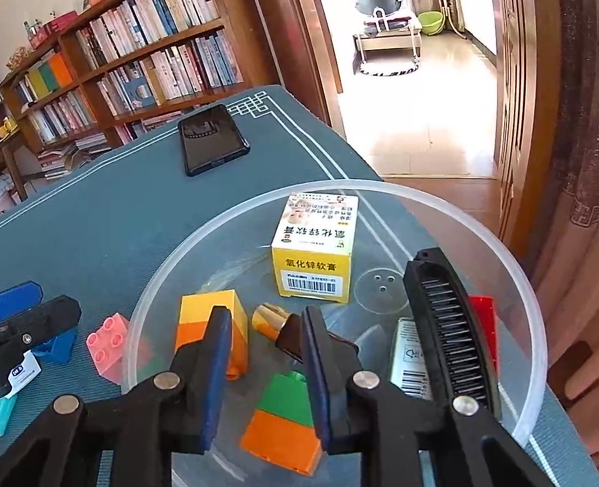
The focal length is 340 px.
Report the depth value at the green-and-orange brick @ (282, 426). 12.7 centimetres
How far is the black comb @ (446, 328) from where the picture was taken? 14.2 centimetres
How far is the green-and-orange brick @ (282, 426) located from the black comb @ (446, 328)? 8.5 centimetres
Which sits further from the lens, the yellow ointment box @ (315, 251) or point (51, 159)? point (51, 159)
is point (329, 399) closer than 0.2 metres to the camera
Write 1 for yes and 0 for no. 1
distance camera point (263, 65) 107.0 centimetres
